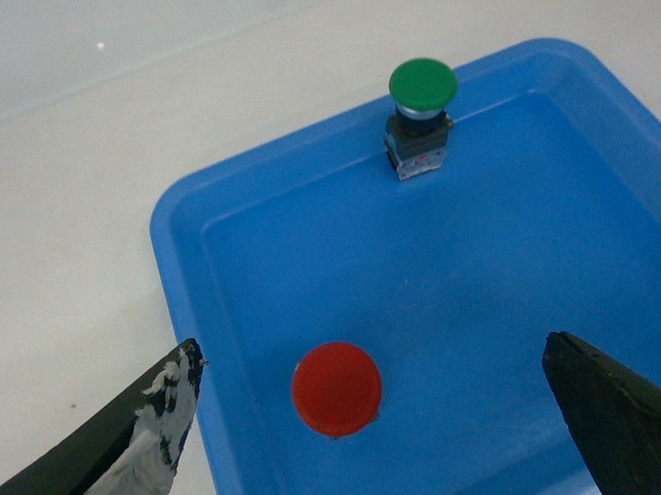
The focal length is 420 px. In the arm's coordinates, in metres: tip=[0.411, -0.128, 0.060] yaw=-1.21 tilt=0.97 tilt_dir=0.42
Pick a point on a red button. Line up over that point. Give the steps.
Red button: at (337, 389)
Going straight down, the gripper lands at: (381, 392)
Error right in the picture ~ -0.018 m
Error up in the picture ~ 0.001 m
Picture right, in the arm's axes = (cos(yaw), sin(yaw)) = (cos(-1.21), sin(-1.21)) = (0.353, -0.936)
Picture up, in the arm's axes = (-sin(yaw), cos(yaw)) = (0.936, 0.353)
Move = error right * picture right + error up * picture up = -0.018 * (0.353, -0.936) + 0.001 * (0.936, 0.353) = (-0.005, 0.017) m
New position = tip + move = (0.411, -0.128) + (-0.005, 0.017) = (0.406, -0.111) m
Distance to move = sqrt((-0.005)**2 + 0.017**2) = 0.018 m
Lined up before moving (within 0.02 m)? 0.018 < 0.02, so yes
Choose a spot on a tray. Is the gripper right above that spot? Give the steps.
Tray: at (186, 248)
Going straight down, the gripper lands at: (381, 392)
Error right in the picture ~ -0.120 m
Error up in the picture ~ 0.100 m
Picture right, in the arm's axes = (cos(yaw), sin(yaw)) = (cos(-1.21), sin(-1.21)) = (0.353, -0.936)
Picture up, in the arm's axes = (-sin(yaw), cos(yaw)) = (0.936, 0.353)
Move = error right * picture right + error up * picture up = -0.120 * (0.353, -0.936) + 0.100 * (0.936, 0.353) = (0.051, 0.148) m
New position = tip + move = (0.411, -0.128) + (0.051, 0.148) = (0.462, 0.020) m
Distance to move = sqrt(0.051**2 + 0.148**2) = 0.157 m
Lined up (within 0.02 m)? 0.157 >= 0.02, so no
